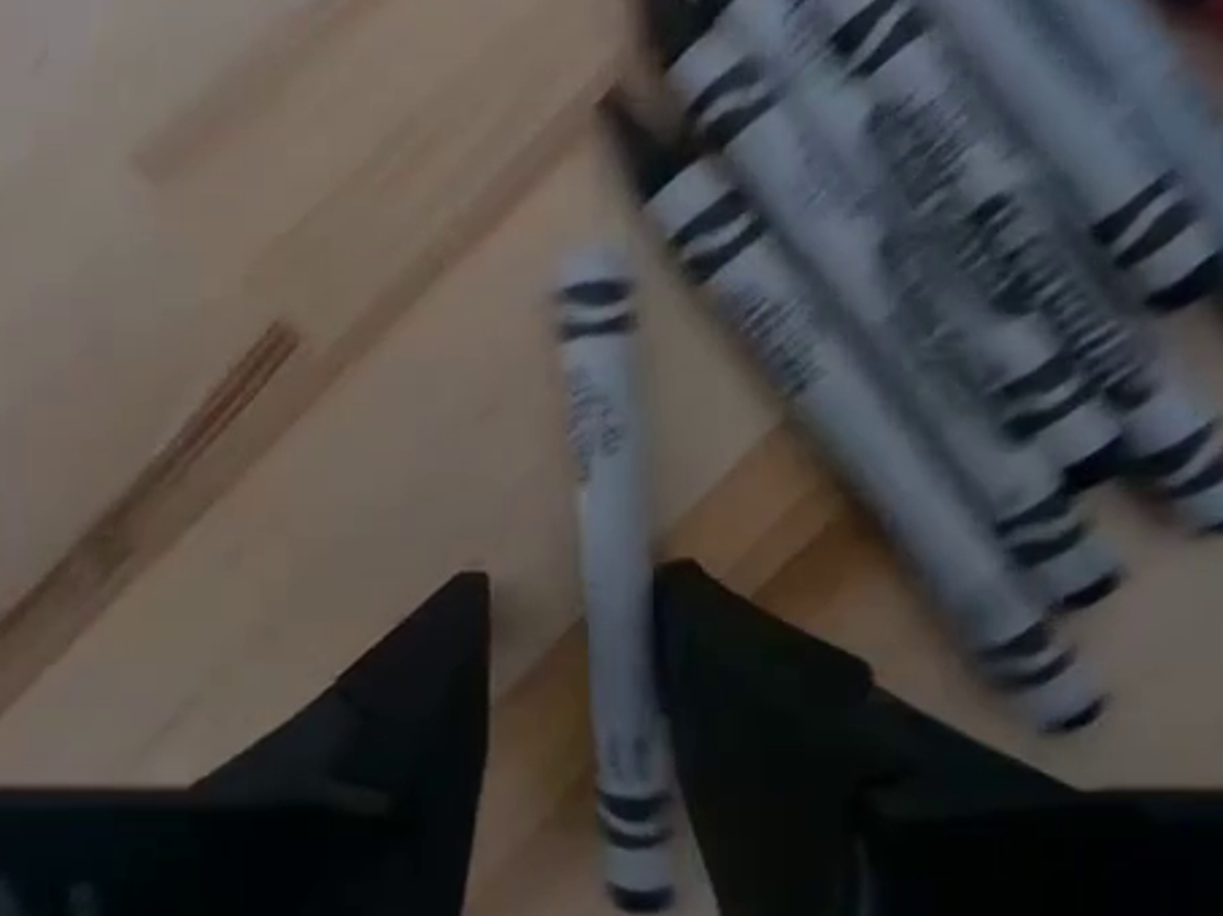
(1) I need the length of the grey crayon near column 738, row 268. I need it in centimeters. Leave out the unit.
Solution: 10
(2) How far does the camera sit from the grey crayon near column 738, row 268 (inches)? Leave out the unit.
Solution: 4
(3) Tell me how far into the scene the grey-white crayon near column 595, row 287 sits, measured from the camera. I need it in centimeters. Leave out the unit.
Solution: 11
